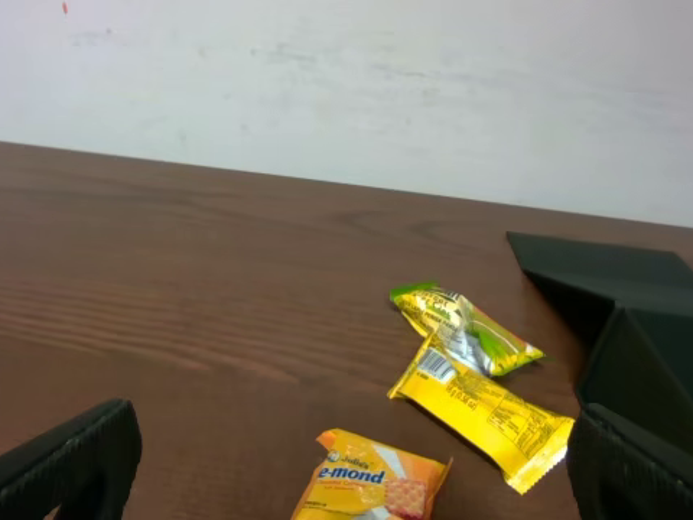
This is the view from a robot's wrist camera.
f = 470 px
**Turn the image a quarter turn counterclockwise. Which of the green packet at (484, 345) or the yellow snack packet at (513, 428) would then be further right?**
The yellow snack packet.

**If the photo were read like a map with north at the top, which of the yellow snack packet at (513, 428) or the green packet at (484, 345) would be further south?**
The yellow snack packet.

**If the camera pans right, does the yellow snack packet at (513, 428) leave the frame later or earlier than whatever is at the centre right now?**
Later.

